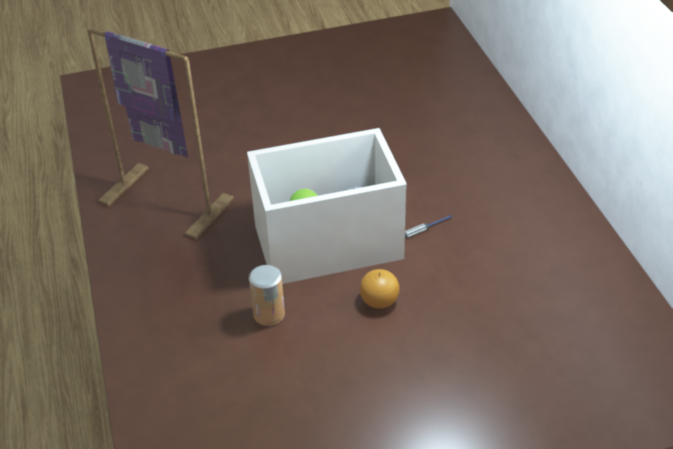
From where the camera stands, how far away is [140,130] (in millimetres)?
2284

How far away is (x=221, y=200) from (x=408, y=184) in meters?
0.452

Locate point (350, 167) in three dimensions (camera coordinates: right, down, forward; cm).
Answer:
(3.1, -13.0, 225.1)

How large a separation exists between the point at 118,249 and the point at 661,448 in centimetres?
123.4

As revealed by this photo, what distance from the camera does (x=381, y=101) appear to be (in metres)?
2.667

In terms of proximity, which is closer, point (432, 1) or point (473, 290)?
point (473, 290)

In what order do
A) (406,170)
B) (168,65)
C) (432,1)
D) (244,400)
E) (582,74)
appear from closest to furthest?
(244,400) < (168,65) < (582,74) < (406,170) < (432,1)

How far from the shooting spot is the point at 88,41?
4.466 meters

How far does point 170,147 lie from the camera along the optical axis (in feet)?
7.442

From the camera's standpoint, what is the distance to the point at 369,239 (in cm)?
215.3

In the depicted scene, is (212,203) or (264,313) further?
(212,203)

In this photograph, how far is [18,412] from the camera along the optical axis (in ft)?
9.692

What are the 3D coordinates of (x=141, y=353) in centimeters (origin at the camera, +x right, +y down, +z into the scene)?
(-40.0, 26.6, 203.8)

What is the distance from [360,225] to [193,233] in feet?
1.364

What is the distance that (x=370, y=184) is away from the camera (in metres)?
2.301

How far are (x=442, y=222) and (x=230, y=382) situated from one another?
2.120ft

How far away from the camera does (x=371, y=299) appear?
6.792ft
